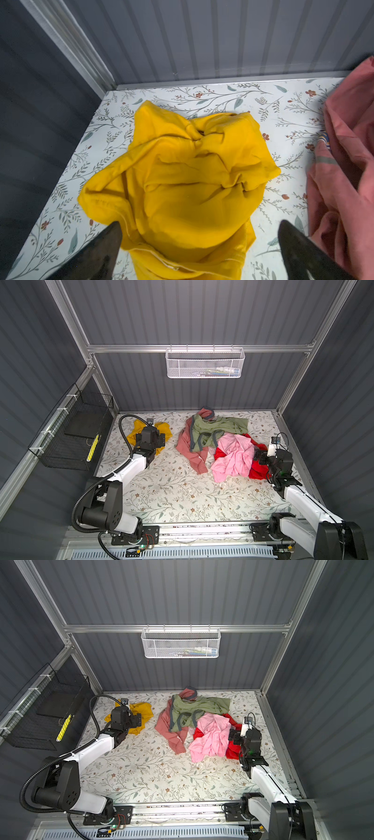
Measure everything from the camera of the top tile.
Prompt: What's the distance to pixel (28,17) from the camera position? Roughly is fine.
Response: The camera is 32 centimetres from pixel (28,17).

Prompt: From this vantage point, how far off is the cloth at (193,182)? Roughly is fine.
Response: 21 centimetres.

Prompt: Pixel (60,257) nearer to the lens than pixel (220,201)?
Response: No

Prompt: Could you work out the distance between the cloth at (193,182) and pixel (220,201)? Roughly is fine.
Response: roughly 4 centimetres

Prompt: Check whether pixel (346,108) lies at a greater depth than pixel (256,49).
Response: No

